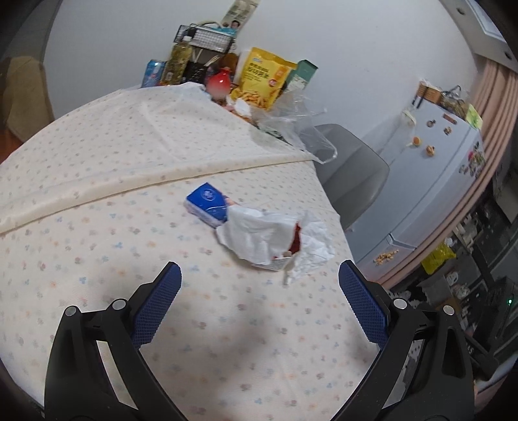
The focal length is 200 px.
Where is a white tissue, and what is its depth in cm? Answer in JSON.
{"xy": [258, 235], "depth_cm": 20.3}
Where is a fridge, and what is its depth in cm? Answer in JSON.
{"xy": [427, 183], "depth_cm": 80.7}
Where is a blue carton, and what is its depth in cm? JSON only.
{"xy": [206, 202], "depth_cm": 25.2}
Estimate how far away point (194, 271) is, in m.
0.198
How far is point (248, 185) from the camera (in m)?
0.366
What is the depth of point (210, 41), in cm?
63.1
